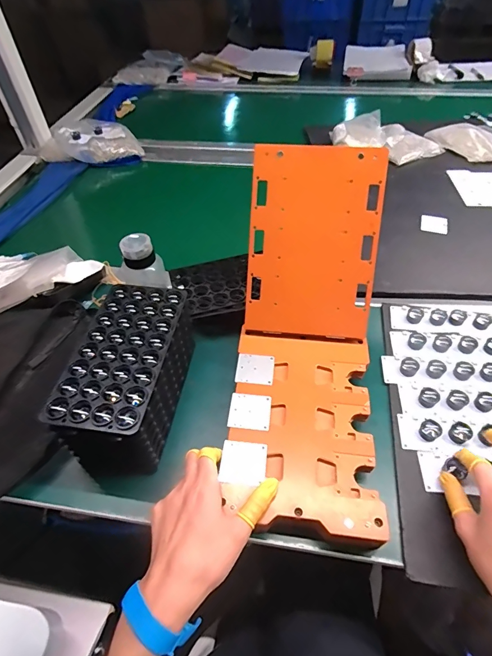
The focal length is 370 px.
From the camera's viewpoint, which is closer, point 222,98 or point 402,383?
point 402,383

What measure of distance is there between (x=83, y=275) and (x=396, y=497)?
537 mm

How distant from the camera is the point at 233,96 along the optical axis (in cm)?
131.2

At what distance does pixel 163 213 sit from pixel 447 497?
930 millimetres

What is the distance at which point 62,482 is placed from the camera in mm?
418

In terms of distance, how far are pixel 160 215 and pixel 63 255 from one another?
478mm

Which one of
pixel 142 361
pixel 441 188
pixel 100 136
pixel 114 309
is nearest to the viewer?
pixel 142 361

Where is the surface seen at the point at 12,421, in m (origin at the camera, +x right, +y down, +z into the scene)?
(-0.287, 0.115, 0.449)

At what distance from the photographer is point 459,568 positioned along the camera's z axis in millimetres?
354

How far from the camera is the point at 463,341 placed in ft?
1.668

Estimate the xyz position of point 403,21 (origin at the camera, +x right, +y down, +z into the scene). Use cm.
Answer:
(85.7, -166.9, 199.1)

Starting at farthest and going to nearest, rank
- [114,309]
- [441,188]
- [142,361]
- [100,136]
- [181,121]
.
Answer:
1. [181,121]
2. [100,136]
3. [441,188]
4. [114,309]
5. [142,361]

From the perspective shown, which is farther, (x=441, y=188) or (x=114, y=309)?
(x=441, y=188)

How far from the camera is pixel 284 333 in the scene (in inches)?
19.46

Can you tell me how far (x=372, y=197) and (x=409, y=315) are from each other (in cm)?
19.4

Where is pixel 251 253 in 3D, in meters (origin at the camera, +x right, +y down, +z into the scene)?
(0.008, -0.096, 0.475)

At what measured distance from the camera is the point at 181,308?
44.7 centimetres

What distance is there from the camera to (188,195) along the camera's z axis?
3.309 feet

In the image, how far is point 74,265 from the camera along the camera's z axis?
60.7 centimetres

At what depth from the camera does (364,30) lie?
1.977 meters

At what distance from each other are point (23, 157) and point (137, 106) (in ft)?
1.416

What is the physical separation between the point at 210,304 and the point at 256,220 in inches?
5.13

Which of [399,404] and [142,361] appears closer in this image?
[142,361]
